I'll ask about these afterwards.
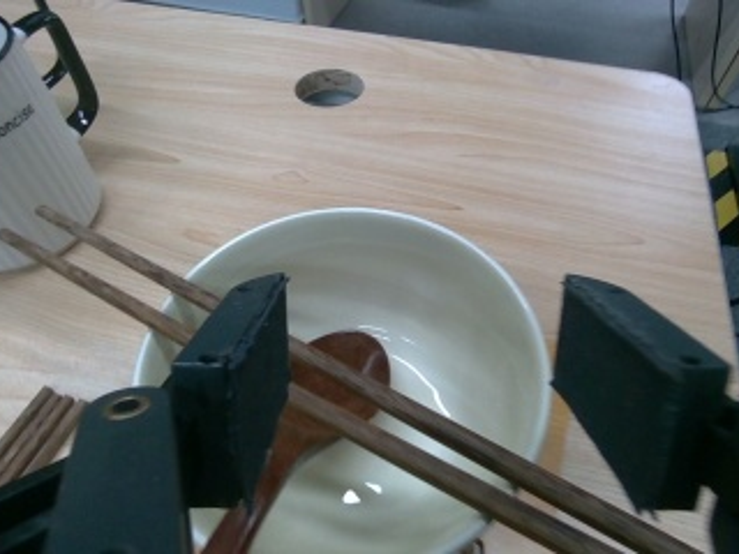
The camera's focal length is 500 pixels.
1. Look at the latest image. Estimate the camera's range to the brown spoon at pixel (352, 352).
7.9in.
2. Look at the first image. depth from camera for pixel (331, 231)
7.4in.
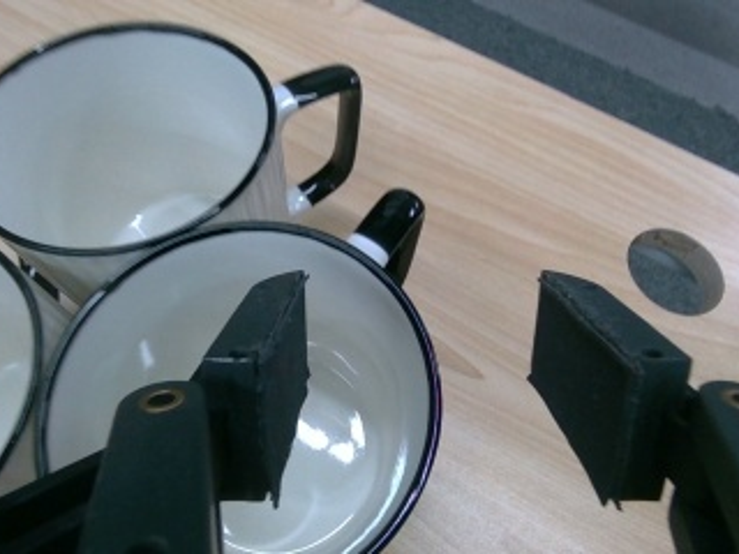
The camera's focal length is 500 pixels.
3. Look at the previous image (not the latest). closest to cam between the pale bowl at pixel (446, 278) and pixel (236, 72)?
The pale bowl at pixel (446, 278).
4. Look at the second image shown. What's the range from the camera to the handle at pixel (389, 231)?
5.9in.
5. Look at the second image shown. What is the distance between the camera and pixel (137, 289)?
4.9in.
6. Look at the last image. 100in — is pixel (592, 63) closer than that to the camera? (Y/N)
Y.
